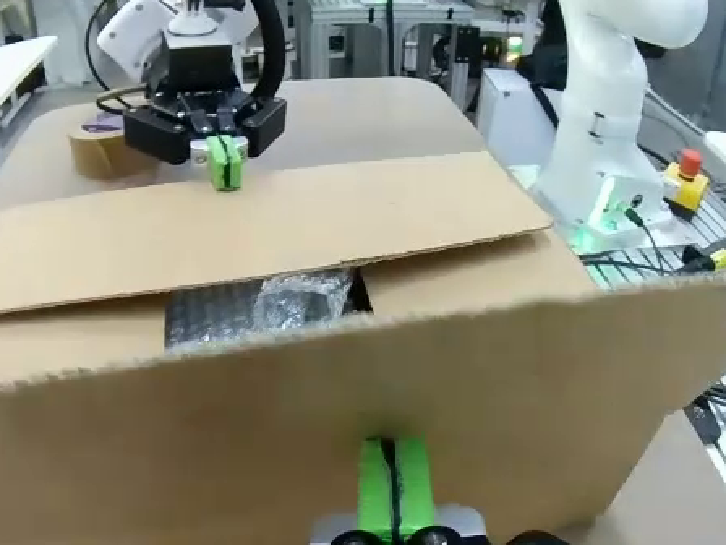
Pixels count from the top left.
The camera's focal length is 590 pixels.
> What's the as-the-crow-flies distance from point (44,0) to point (717,64), in m? Roughly is fine.
4.0 meters
> If I'm looking through this camera, how far away is point (717,64), in m? Roughly is fine.
3.0 meters
> How far does point (41,80) lie from the point of view of this shot, in m? Roughly is fine.
3.4 meters
